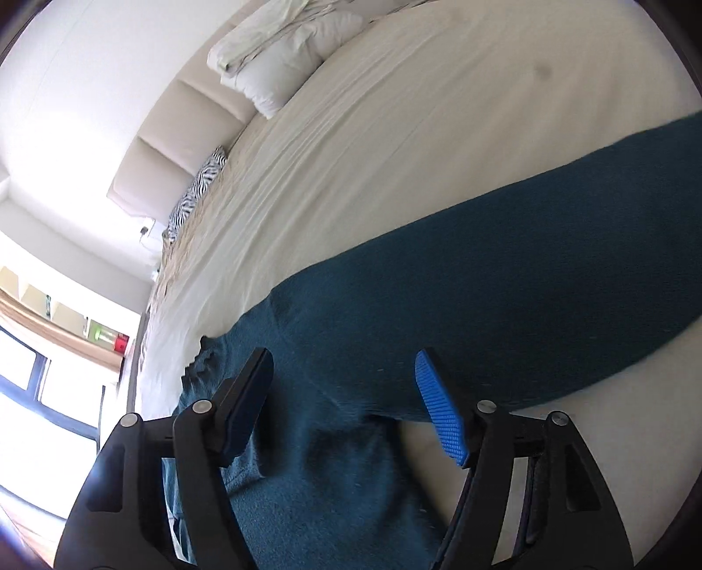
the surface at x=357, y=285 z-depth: 22.0 centimeters.
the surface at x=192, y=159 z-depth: 146.9 centimeters.
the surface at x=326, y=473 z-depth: 17.1 centimeters.
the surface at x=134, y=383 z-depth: 136.5 centimeters.
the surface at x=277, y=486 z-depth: 18.7 centimeters.
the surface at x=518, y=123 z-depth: 17.4 centimeters.
